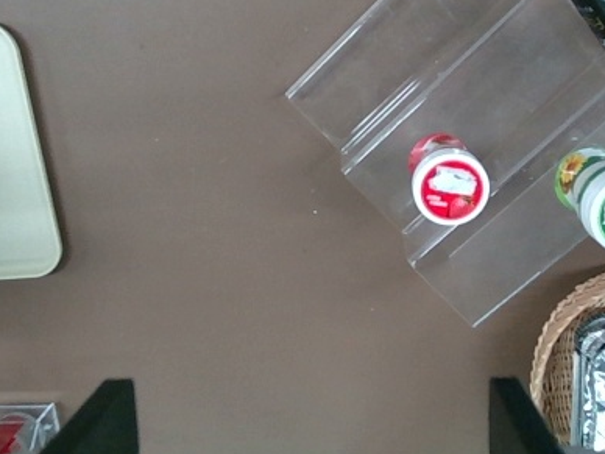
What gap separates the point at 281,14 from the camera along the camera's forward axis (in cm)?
56.1

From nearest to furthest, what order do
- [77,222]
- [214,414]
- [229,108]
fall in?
[229,108]
[77,222]
[214,414]

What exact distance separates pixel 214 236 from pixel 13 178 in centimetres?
20.6

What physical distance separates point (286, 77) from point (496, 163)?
221 mm

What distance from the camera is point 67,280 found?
680 mm

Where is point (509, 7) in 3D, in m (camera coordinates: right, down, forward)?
(0.187, -0.200, 0.535)

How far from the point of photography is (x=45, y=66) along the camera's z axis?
0.603 meters

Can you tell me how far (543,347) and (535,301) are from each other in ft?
0.182

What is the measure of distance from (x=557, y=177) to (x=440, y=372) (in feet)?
0.985

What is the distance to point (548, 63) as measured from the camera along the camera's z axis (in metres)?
0.557

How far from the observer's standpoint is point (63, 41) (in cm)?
59.2

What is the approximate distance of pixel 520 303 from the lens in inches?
25.39

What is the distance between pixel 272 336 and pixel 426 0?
0.378 meters

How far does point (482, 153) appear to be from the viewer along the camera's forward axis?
23.27 inches

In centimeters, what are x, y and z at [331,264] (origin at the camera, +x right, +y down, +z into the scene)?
(3.0, 3.8, 64.4)

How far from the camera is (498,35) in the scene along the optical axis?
544 mm

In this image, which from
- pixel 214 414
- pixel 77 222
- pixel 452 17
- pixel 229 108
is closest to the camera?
pixel 452 17

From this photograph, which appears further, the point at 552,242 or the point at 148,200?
the point at 148,200

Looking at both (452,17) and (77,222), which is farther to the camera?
(77,222)

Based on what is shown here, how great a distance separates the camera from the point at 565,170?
16.82 inches

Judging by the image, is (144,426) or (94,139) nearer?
(94,139)

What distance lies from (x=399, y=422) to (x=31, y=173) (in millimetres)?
465

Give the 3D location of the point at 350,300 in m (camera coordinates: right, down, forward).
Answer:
(0.050, 0.076, 0.655)
